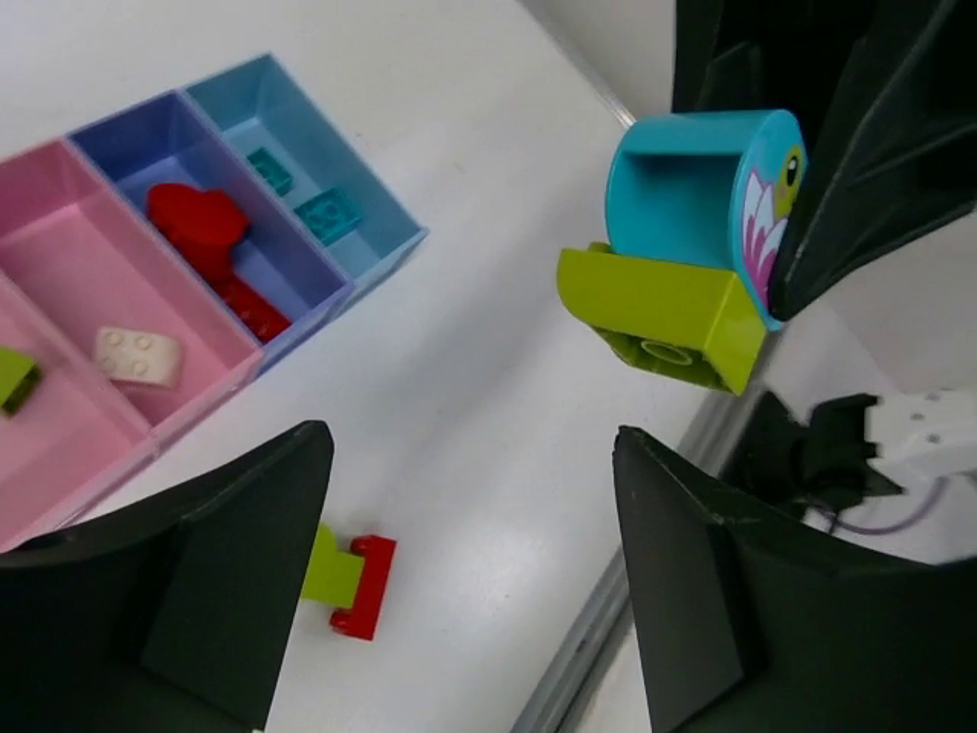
To remove the part of the end pink bin at (86, 266) from the shot by discarding one half, left or right, which half goes?
=> left
Suppose the end pink bin at (86, 266) gets nudged to the left in the picture; would it end up more centred?
=> no
